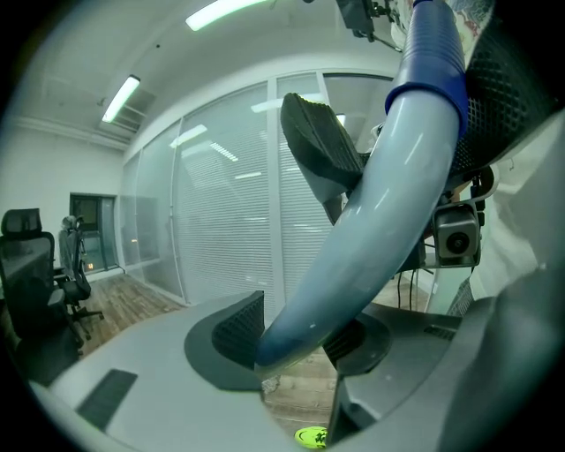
From where this photo was taken, how far away is the spot at pixel x=192, y=154?
=> 116.0 centimeters, roughly.
Tell me the distance from the camera to the spot at pixel x=218, y=195.
=> I'd estimate 109.8 centimeters.
What's the 3D distance the spot at pixel x=189, y=152 to the spot at pixel x=192, y=154?
=> 7.2 centimeters
Which is closest to the camera between the spot at pixel x=279, y=139 and the spot at pixel x=189, y=152?
=> That's the spot at pixel x=279, y=139.
From where this photo was taken, how far away is the spot at pixel x=278, y=274?
=> That's 101.9 centimeters.
